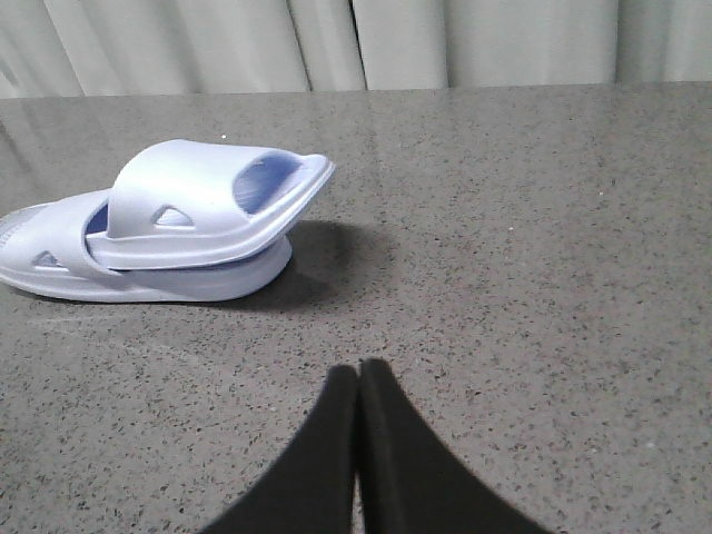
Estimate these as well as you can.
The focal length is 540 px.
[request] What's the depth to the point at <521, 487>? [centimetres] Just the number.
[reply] 23.6
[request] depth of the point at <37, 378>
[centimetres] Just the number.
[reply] 34.3
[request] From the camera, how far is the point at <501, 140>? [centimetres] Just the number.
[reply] 48.7
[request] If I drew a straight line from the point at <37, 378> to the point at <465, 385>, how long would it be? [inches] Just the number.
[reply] 10.4
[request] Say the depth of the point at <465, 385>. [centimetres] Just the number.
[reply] 28.3
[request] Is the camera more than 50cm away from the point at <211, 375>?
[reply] No
